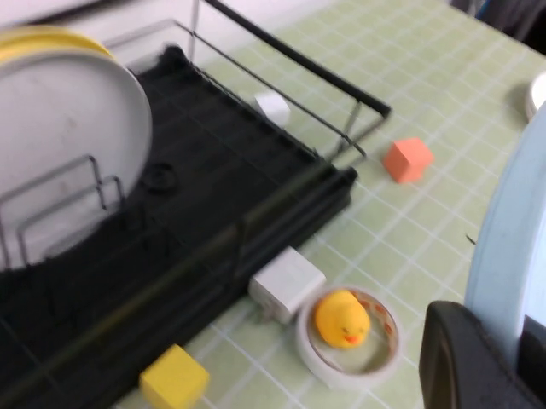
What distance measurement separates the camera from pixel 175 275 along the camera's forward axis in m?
0.34

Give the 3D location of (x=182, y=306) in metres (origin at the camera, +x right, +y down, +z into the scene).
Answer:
(-0.074, 0.080, 0.436)

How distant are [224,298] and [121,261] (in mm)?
101

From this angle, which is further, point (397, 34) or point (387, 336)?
point (397, 34)

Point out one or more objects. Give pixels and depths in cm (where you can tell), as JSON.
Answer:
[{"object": "white block", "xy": [285, 281], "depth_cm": 46.1}, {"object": "yellow cube", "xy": [175, 379], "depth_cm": 38.6}, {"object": "rubber duck", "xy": [344, 319], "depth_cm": 44.6}, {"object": "orange cube", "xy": [408, 158], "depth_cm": 59.6}, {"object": "black wire rack", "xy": [205, 221]}]

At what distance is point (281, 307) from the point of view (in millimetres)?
448

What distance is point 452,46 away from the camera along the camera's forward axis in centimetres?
85.3

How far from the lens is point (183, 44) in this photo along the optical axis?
0.68m

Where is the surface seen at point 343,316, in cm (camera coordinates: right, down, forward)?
(6.4, 9.1, 44.8)

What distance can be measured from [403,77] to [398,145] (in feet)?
0.67

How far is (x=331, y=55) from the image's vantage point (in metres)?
0.78

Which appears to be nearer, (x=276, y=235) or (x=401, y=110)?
(x=276, y=235)

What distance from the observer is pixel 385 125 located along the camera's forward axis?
0.68 meters

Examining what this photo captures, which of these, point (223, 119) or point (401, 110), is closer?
point (223, 119)

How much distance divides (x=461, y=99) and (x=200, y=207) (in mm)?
445

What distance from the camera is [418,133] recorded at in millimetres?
682

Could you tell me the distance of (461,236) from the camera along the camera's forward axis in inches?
22.28

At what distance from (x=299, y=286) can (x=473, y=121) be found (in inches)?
16.20
